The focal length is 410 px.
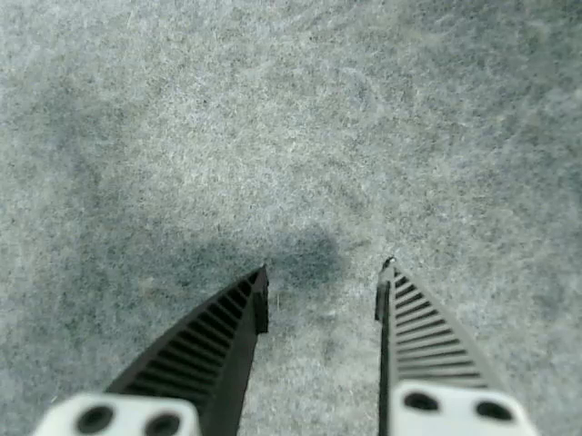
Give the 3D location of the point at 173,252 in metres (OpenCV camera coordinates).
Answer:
(-0.046, 0.013, 0.160)

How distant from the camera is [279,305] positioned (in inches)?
5.93

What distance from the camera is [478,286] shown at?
0.137 metres

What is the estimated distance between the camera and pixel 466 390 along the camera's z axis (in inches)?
2.94

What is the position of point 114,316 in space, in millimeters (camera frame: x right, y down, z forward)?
(-70, 39, 164)

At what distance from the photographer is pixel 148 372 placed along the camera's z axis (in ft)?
0.279

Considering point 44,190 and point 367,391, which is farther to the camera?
point 44,190

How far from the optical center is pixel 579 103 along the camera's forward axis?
0.443ft

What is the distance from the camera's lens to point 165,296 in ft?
0.524

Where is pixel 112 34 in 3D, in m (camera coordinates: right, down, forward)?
(-0.075, -0.077, 0.173)

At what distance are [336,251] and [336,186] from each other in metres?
0.023

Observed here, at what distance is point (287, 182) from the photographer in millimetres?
153

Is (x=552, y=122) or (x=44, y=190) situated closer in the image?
(x=552, y=122)

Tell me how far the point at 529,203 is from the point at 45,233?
186 millimetres

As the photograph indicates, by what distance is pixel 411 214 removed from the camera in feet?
0.471

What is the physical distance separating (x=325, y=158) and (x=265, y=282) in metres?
0.052

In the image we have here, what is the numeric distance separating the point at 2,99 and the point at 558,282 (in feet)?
0.760

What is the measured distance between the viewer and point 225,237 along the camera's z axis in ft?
0.514

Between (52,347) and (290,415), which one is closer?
(290,415)

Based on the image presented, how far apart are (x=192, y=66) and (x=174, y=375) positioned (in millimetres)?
123

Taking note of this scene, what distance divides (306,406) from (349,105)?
0.109 metres
